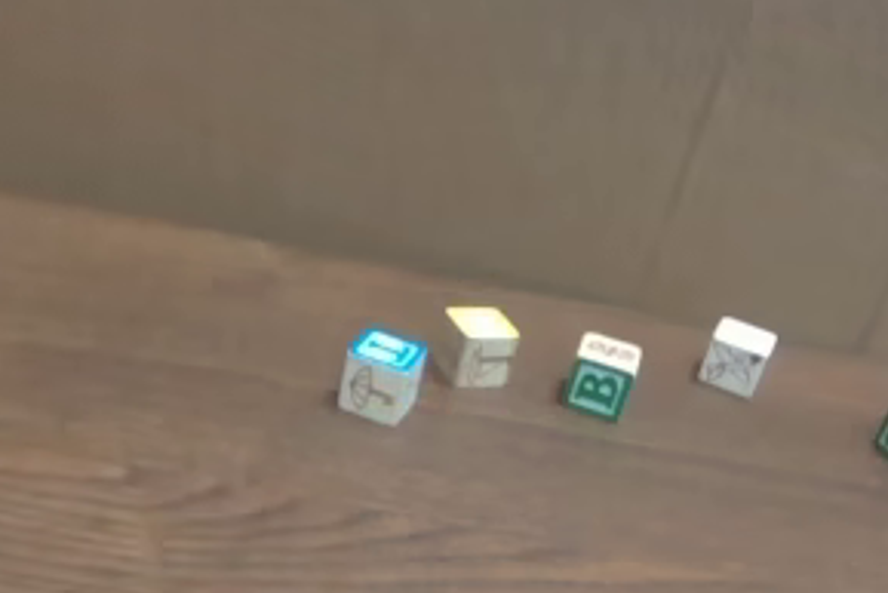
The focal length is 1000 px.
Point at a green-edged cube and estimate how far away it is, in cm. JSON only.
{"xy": [609, 357], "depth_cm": 49.5}
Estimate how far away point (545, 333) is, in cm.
58.1
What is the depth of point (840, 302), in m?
0.626
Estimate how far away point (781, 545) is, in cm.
43.5
